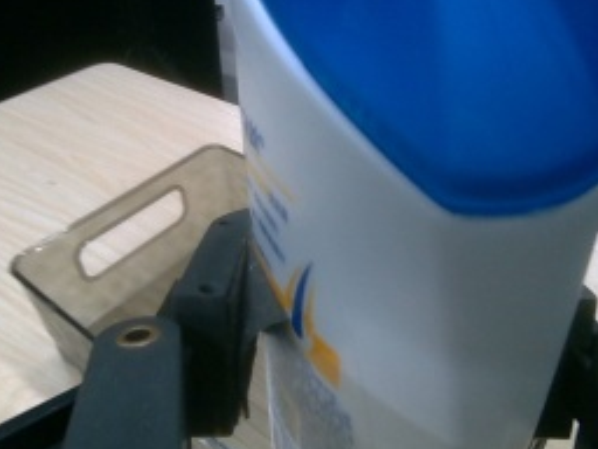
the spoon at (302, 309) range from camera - No spoon in this image
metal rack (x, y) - Not in this picture
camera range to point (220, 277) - 7.6 cm
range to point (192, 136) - 51.7 cm
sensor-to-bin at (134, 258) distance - 34.2 cm
